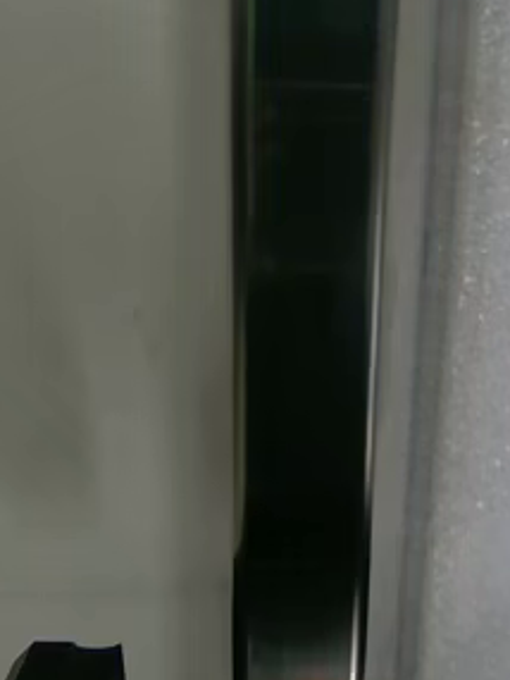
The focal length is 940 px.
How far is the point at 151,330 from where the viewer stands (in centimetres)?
10.8

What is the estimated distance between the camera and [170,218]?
0.333 feet

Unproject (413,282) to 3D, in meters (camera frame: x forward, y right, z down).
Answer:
(0.101, 0.017, -0.006)

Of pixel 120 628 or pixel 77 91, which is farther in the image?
pixel 120 628

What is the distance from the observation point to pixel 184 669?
5.08 inches

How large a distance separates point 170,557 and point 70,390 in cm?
2.6

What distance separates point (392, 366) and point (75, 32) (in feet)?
0.161

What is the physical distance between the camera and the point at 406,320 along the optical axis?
0.103m

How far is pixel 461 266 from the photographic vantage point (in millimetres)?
99

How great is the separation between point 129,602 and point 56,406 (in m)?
0.029

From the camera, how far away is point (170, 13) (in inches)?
3.60

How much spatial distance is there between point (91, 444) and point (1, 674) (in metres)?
0.039

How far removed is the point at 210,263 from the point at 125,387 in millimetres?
18

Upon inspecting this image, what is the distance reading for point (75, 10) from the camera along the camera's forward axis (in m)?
0.092

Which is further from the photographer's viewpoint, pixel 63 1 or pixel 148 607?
pixel 148 607

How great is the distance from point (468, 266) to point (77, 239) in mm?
42

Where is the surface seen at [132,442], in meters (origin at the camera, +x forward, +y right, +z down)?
(0.115, -0.014, 0.012)

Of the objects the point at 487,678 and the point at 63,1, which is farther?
the point at 487,678

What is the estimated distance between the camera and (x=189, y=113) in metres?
0.096

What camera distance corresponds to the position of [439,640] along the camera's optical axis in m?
0.123

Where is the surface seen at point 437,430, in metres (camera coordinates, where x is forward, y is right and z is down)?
(0.109, 0.021, 0.010)
